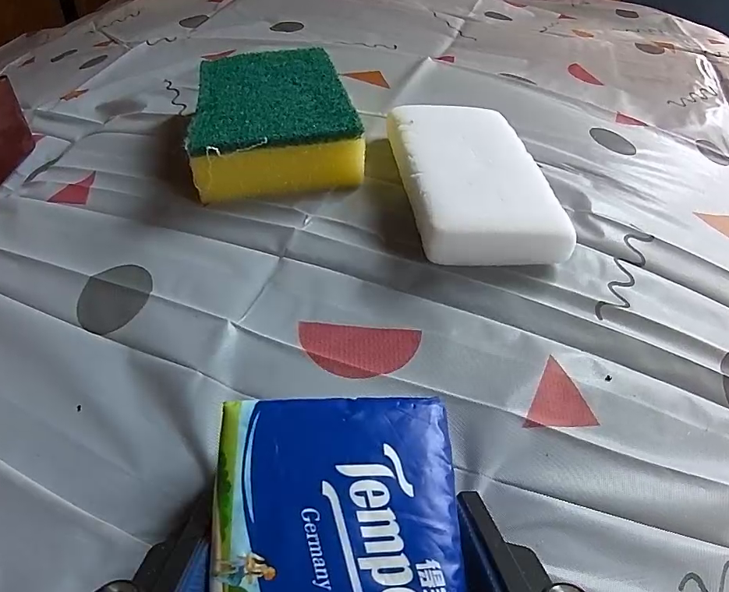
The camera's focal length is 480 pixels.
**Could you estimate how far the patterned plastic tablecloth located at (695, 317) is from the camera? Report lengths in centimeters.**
Roughly 16.3 cm

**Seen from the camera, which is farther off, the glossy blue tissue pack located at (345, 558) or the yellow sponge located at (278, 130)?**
The yellow sponge

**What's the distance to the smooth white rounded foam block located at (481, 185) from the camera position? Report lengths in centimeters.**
Roughly 17.6 cm

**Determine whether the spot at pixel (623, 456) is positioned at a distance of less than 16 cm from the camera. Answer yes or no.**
Yes

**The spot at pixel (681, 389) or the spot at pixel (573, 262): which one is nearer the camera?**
The spot at pixel (681, 389)

